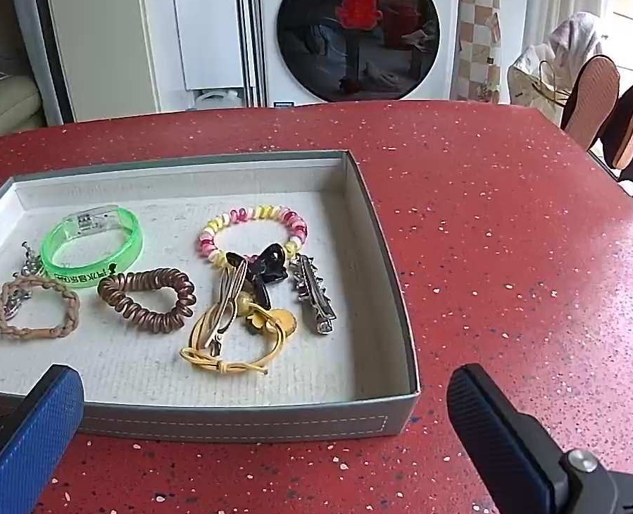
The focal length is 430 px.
- depth of pixel (x=401, y=497): 17 cm
- pixel (x=401, y=497) to pixel (x=210, y=234) dist: 20 cm
- pixel (x=435, y=5) camera depth: 112 cm
- true distance pixel (x=316, y=355) to pixel (x=187, y=374): 7 cm
